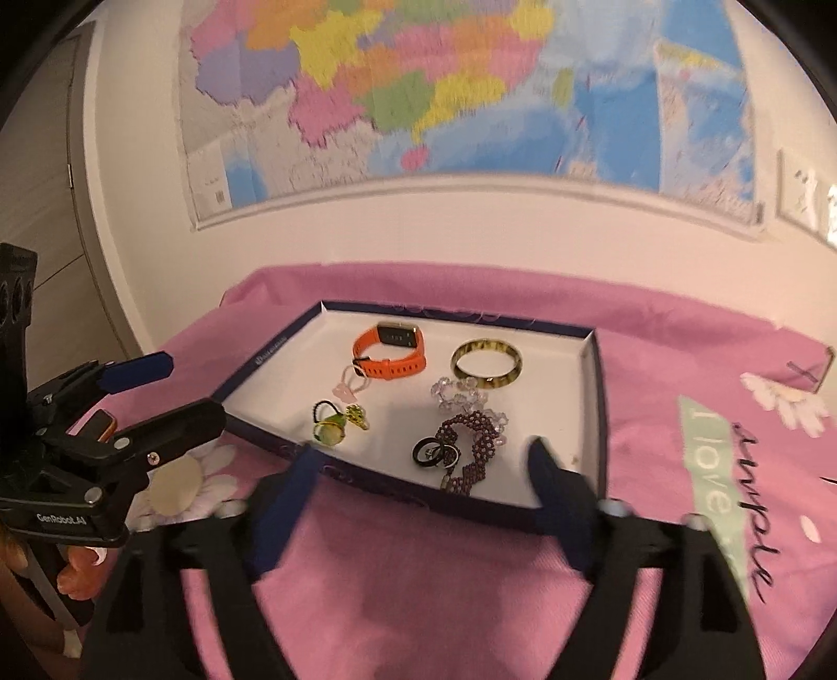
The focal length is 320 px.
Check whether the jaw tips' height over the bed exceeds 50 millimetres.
Yes
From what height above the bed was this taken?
177 millimetres
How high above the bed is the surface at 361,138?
212 millimetres
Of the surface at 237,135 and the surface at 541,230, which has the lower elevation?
The surface at 541,230
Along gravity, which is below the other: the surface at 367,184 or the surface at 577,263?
The surface at 577,263
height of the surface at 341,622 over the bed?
0 millimetres
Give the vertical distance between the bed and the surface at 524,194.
131 millimetres
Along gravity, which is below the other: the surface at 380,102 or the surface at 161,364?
The surface at 161,364
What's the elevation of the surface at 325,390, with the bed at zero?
0 millimetres
